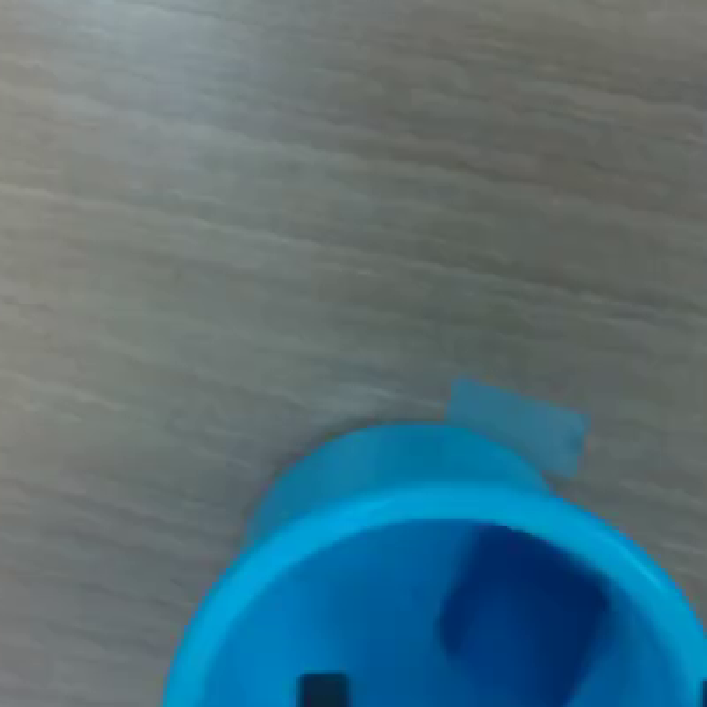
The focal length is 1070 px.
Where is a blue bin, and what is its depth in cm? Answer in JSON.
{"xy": [507, 639], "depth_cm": 25.6}
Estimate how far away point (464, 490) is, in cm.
18.1
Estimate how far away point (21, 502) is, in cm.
25.8
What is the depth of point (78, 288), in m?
0.247
